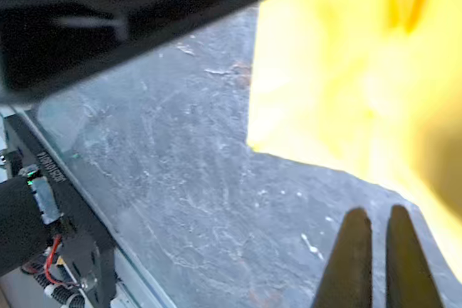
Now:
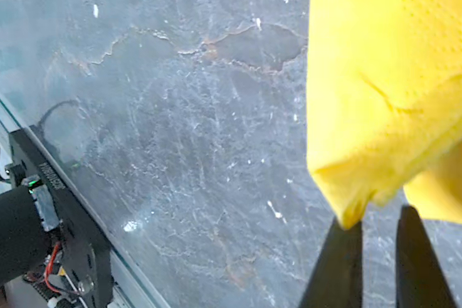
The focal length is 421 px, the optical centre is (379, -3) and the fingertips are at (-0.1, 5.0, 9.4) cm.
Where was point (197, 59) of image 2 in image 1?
[228, 81]
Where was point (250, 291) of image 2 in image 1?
out of view
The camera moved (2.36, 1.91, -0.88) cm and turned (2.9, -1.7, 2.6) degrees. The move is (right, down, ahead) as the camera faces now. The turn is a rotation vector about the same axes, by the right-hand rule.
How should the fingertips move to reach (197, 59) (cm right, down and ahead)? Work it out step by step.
In image 1: (228, 81)
Lens distortion: small
With the camera's turn undone = (228, 81) rotated by (-2.9, 1.7, -2.6) degrees = (245, 109)
Disparity in y = 109 - 59 = 50 px
Pixels from centre = 109 - (-3) = 112 px
Depth = (focal length × move down - pixels from centre × move ahead) / disparity = (421 × 1.91 - 112 × (-0.88)) / 50 = (804.11 - (-98.56)) / 50 = 902.67 / 50 = 18.1 cm
Right of the camera ≈ -7.8 cm
Down from the camera ≈ 2.5 cm
From the fingertips = (right, down, depth) - fingertips = (-7.8, 2.5, 18.1) - (-0.1, 5.0, 9.4) = (-7.7, -2.5, 8.7) cm
If I closed now, would that point be between the fingertips? no
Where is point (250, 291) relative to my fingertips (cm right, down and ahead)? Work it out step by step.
In image 1: out of view, so can't triangulate
Estimated depth ≈ 18.7 cm
Right of the camera ≈ -5.7 cm
Down from the camera ≈ 12.3 cm
From the fingertips = (right, down, depth) - fingertips = (-5.7, 12.3, 18.7) - (-0.1, 5.0, 9.4) = (-5.6, 7.3, 9.3) cm
If I closed now, would that point be between the fingertips? no
